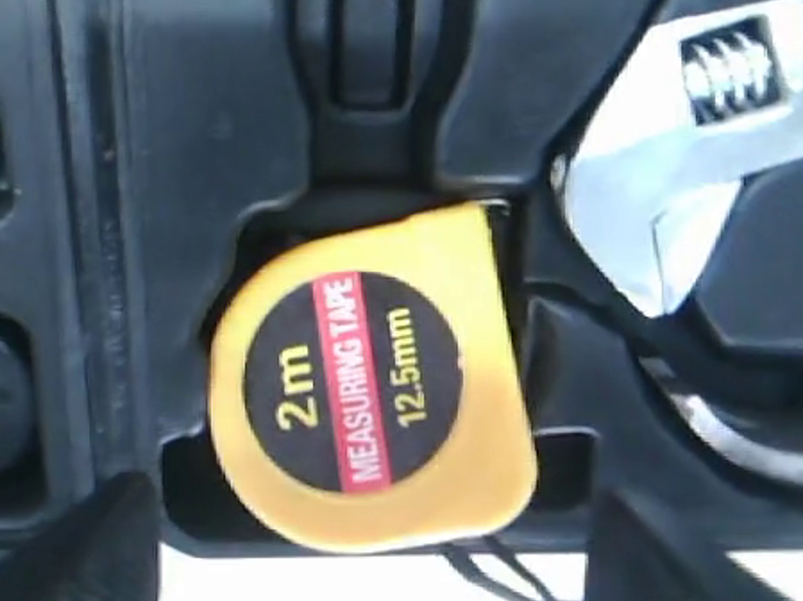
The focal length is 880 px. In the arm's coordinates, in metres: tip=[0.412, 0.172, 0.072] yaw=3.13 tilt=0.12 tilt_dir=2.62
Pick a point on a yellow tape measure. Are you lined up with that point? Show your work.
Yellow tape measure: pixel (381, 347)
Spot straight below the gripper: (329, 394)
Offset right in the image ≈ 0.010 m
Offset up in the image ≈ 0.008 m
Image right, in the arm's axes = (cos(yaw), sin(yaw)) = (cos(3.13), sin(3.13)) = (-1.000, 0.012)
Image up, in the arm's axes = (-sin(yaw), cos(yaw)) = (-0.012, -1.000)
Move = offset right × image right + offset up × image up = 0.010 × (-1.000, 0.012) + 0.008 × (-0.012, -1.000) = (-0.010, -0.008) m
Goal = tip + move = (0.412, 0.172) + (-0.010, -0.008) = (0.402, 0.164) m
Length of the move = √((-0.010)² + (-0.008)²) = 0.013 m
Lined up (within 0.02 m)? 0.013 < 0.02, so yes
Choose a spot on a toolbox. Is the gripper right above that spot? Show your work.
Toolbox: pixel (76, 151)
Spot straight below the gripper: (329, 394)
Offset right in the image ≈ -0.043 m
Offset up in the image ≈ 0.044 m
Image right, in the arm's axes = (cos(yaw), sin(yaw)) = (cos(3.13), sin(3.13)) = (-1.000, 0.012)
Image up, in the arm's axes = (-sin(yaw), cos(yaw)) = (-0.012, -1.000)
Move = offset right × image right + offset up × image up = -0.043 × (-1.000, 0.012) + 0.044 × (-0.012, -1.000) = (0.042, -0.045) m
Goal = tip + move = (0.412, 0.172) + (0.042, -0.045) = (0.454, 0.127) m
Length of the move = √(0.042² + (-0.045)²) = 0.062 m
Lined up (within 0.02 m)? 0.062 ≥ 0.02, so no
